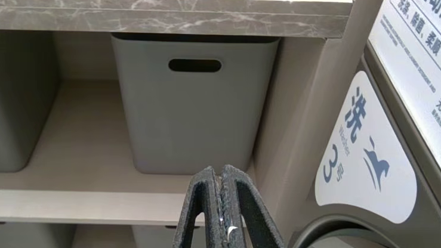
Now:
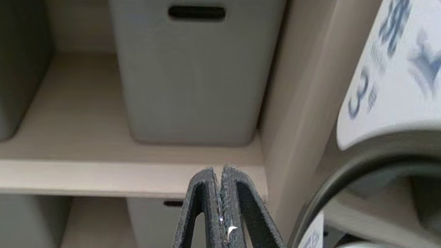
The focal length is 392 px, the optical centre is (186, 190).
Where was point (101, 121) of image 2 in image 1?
[107, 151]
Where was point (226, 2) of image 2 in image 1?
[221, 57]
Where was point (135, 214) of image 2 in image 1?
[139, 236]
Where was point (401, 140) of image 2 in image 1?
[360, 216]
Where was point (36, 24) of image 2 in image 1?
[46, 60]
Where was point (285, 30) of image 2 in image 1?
[275, 79]
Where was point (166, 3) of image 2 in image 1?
[167, 57]
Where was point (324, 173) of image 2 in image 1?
[306, 219]
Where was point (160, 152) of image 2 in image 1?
[162, 181]
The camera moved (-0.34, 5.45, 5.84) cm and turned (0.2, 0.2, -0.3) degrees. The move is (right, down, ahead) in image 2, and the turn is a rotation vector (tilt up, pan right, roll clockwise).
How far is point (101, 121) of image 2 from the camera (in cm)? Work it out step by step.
In image 1: (107, 151)
Lens distortion: small
Corrected for the turn = (107, 151) rotated by (-0.2, -0.2, 0.3) degrees = (106, 152)
Disparity in y = 152 - 121 = 31 px
Pixels from centre = 152 - 190 = -38 px
Depth = (focal length · move down - pixels from centre · move ahead) / disparity = (392 · 5.45 - (-38) · 5.84) / 31 = (2136.4 - (-221.92)) / 31 = 2358.32 / 31 = 76.1 cm
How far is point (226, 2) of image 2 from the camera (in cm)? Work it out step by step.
In image 1: (221, 57)
Lens distortion: small
Corrected for the turn = (221, 57) rotated by (-0.2, -0.2, 0.3) degrees = (220, 59)
Disparity in y = 59 - 2 = 57 px
Pixels from centre = 59 - 190 = -131 px
Depth = (focal length · move down - pixels from centre · move ahead) / disparity = (392 · 5.45 - (-131) · 5.84) / 57 = (2136.4 - (-765.04)) / 57 = 2901.44 / 57 = 50.9 cm
